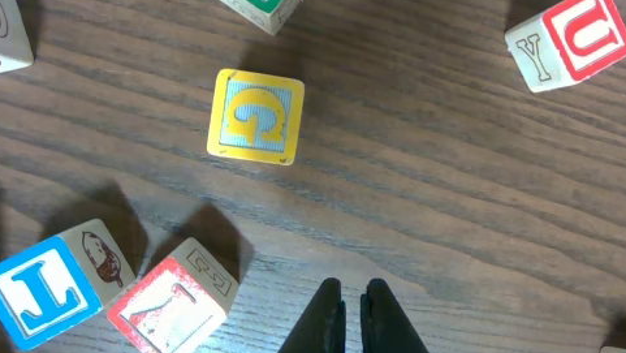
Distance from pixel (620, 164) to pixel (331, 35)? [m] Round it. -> Around 0.15 m.
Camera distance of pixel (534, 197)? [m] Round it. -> Pixel (534, 197) sits about 0.18 m away.
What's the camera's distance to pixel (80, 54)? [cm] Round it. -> Looks like 17 cm.
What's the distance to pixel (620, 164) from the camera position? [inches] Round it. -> Close to 7 in.
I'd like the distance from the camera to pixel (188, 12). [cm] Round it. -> Roughly 17 cm.
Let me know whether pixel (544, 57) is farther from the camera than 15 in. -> no
